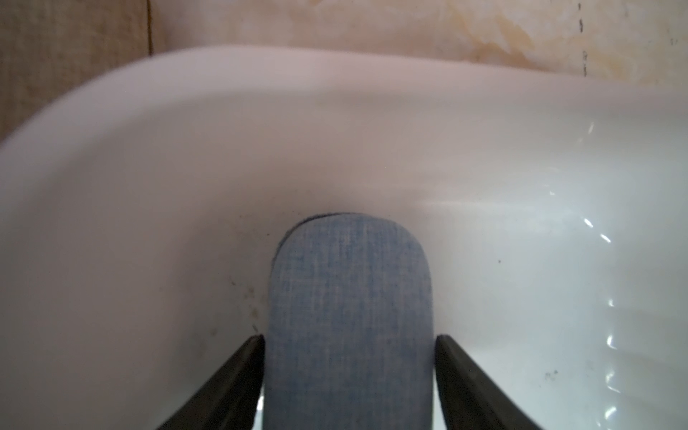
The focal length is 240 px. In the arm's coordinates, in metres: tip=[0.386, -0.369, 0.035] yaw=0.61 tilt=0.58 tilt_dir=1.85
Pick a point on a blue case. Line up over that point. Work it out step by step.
Blue case: at (350, 298)
Where the gripper would land: (346, 349)
Gap right in the image ≈ -0.002 m
Gap up in the image ≈ 0.022 m
Image right, in the arm's axes = (cos(yaw), sin(yaw)) = (cos(0.61), sin(0.61)) = (0.820, 0.573)
Image up, in the arm's axes = (-sin(yaw), cos(yaw)) = (-0.573, 0.820)
Move = gap right × image right + gap up × image up = -0.002 × (0.820, 0.573) + 0.022 × (-0.573, 0.820) = (-0.014, 0.017) m
Target = tip + move = (0.386, -0.369) + (-0.014, 0.017) = (0.372, -0.352) m
Length of the move = √((-0.014)² + 0.017²) = 0.022 m
Lined up before the move (within 0.02 m)? 0.022 ≥ 0.02, so no
